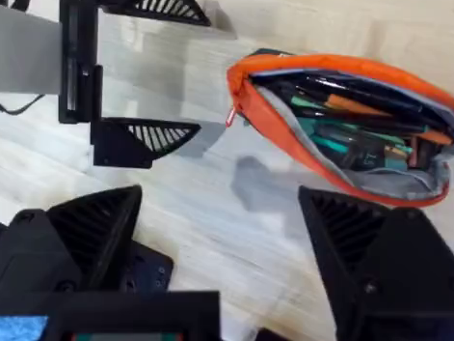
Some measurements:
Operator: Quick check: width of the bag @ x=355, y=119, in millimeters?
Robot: Probably around 99 millimeters.
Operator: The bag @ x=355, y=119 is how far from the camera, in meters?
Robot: Close to 0.331 meters.
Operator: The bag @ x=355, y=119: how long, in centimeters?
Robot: I'd say 21.0 centimeters.
